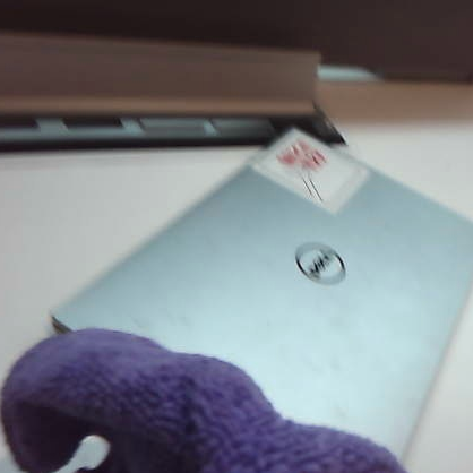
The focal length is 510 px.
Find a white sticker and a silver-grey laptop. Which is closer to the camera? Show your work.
White sticker: at (298, 161), depth ≈ 50.0 cm
Silver-grey laptop: at (335, 302), depth ≈ 38.6 cm
Depths: 38.6 < 50.0
Closer: silver-grey laptop
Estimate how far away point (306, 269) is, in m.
0.401
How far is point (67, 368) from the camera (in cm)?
13.9
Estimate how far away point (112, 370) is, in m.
0.133
